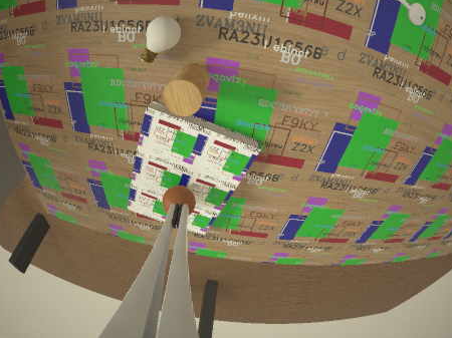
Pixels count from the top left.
left/right distance from the fingertips to the surface at (172, 133)
(Unit: centimetres) No need to be exact. Format: JSON Positive means right. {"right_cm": -3}
To center the gripper on the surface at (211, 228), go left or right? Format: JSON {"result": "right"}
From the hand camera, give the key at (413, 11)'s vertical offset from the gripper centerline. (Unit: centimetres) No need to be exact. Format: JSON Count up as positive. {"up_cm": 14}
how much further forward from the jaw tips to the book at (188, 164)
(Unit: centimetres) No need to be exact. Format: JSON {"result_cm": 14}
How much lateral travel brings the tool tip in line with the key at (413, 11) in centimetres? No need to be exact. Format: JSON Count right as positive. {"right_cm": 22}
